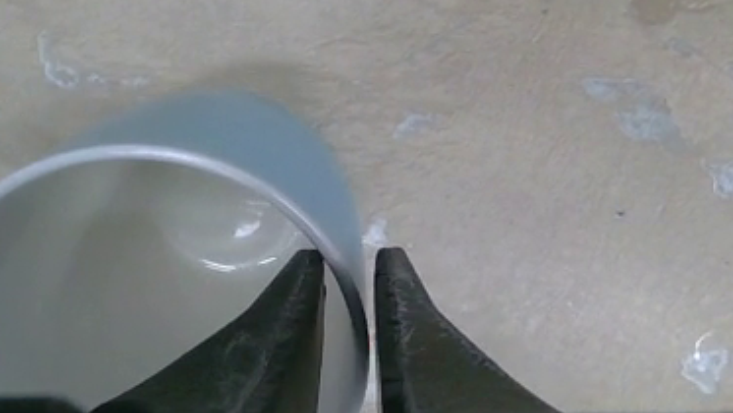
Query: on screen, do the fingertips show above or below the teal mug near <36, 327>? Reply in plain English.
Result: In the 2D image, the fingertips are above the teal mug near <36, 327>.
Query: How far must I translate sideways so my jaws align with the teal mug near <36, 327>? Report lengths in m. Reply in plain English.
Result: 0.071 metres left or so.
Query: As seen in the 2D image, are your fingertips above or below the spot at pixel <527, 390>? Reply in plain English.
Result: The fingertips appear above the spot at pixel <527, 390> in the 2D image.
